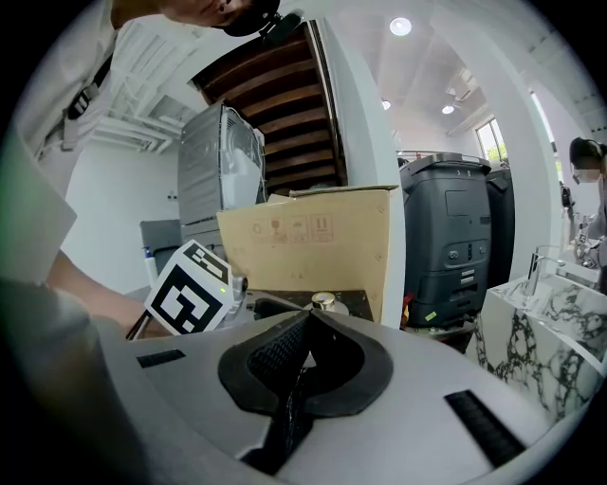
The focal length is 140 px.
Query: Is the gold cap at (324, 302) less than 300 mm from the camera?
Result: Yes
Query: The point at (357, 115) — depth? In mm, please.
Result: 597
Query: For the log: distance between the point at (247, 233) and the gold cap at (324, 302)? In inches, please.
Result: 12.5
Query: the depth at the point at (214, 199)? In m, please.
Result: 0.726
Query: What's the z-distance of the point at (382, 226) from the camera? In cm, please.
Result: 32.0
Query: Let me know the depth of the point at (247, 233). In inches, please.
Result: 15.7
